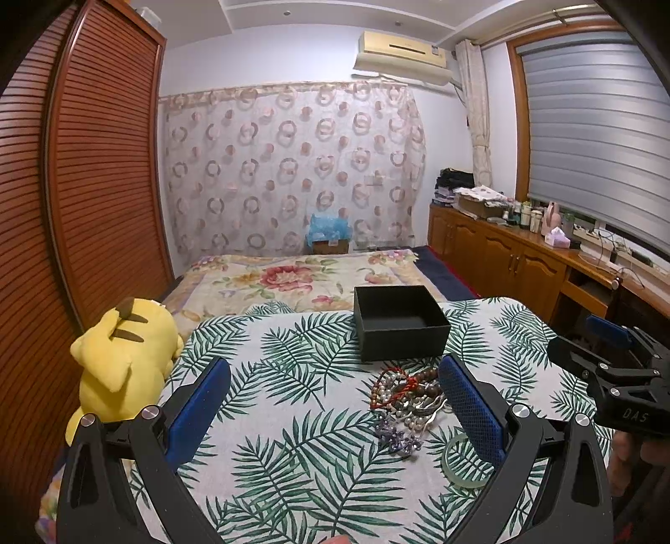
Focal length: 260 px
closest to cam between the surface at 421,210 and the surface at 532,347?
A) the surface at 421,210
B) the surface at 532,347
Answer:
B)
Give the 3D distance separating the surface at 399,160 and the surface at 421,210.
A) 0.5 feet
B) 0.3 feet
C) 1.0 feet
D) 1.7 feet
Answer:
D)
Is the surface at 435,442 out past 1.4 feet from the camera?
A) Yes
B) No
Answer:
B)
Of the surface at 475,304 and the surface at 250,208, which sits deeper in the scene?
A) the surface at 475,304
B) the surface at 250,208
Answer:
B)
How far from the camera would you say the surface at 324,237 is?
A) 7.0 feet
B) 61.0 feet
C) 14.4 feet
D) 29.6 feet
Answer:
A)
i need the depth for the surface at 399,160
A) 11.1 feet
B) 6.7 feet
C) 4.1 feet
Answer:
B)
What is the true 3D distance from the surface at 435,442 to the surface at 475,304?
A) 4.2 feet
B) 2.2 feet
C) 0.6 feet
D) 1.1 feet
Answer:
D)
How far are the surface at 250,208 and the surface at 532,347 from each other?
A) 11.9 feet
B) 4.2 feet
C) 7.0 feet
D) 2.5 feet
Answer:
C)
